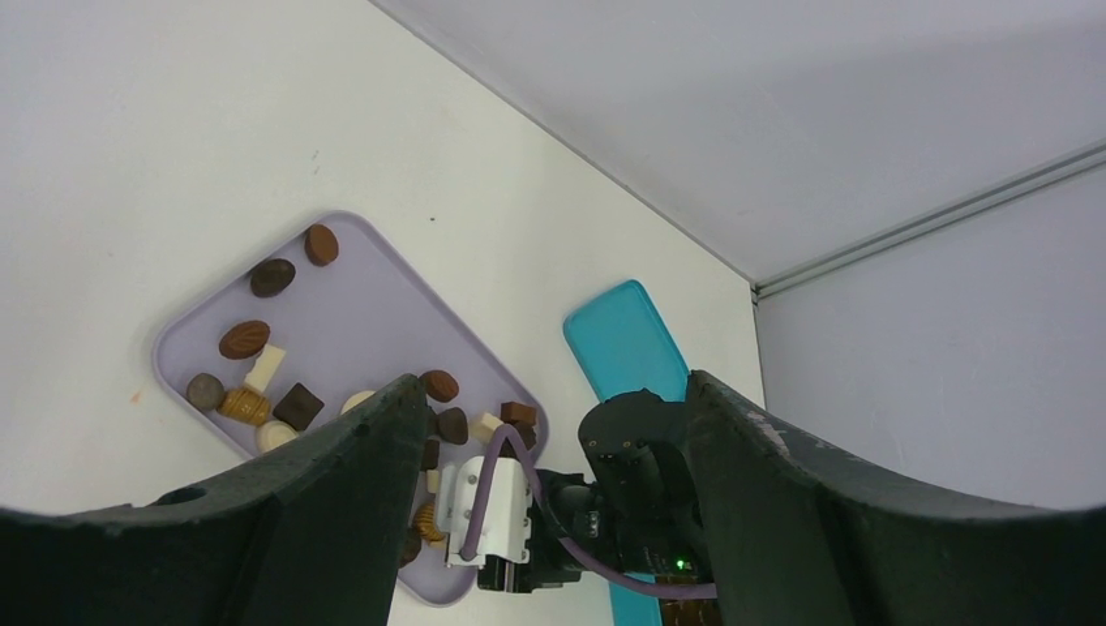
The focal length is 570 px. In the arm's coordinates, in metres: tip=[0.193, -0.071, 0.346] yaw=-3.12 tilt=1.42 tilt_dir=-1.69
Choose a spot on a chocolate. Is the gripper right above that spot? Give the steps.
Chocolate: at (270, 277)
Where the gripper would land: (219, 521)
Offset right in the image ≈ -0.012 m (measured in the arm's xy plane; from this camera angle, the point appears right of the landing spot)
Offset up in the image ≈ 0.174 m
Image right, in the arm's axes = (cos(yaw), sin(yaw)) = (cos(-3.12), sin(-3.12)) = (-1.000, -0.022)
Image up, in the arm's axes = (-sin(yaw), cos(yaw)) = (0.022, -1.000)
Move = offset right × image right + offset up × image up = -0.012 × (-1.000, -0.022) + 0.174 × (0.022, -1.000) = (0.016, -0.174) m
Target = tip + move = (0.193, -0.071) + (0.016, -0.174) = (0.209, -0.245) m
Length of the move = √(0.016² + (-0.174)²) = 0.175 m
Lined up (within 0.02 m)? 0.175 ≥ 0.02, so no
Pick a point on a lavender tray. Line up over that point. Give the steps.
Lavender tray: at (367, 326)
Where the gripper would land: (219, 521)
Offset right in the image ≈ 0.076 m
Offset up in the image ≈ 0.168 m
Image right, in the arm's axes = (cos(yaw), sin(yaw)) = (cos(-3.12), sin(-3.12)) = (-1.000, -0.022)
Image up, in the arm's axes = (-sin(yaw), cos(yaw)) = (0.022, -1.000)
Move = offset right × image right + offset up × image up = 0.076 × (-1.000, -0.022) + 0.168 × (0.022, -1.000) = (-0.072, -0.170) m
Target = tip + move = (0.193, -0.071) + (-0.072, -0.170) = (0.121, -0.241) m
Length of the move = √((-0.072)² + (-0.170)²) = 0.185 m
Lined up before the move (within 0.02 m)? 0.185 ≥ 0.02, so no
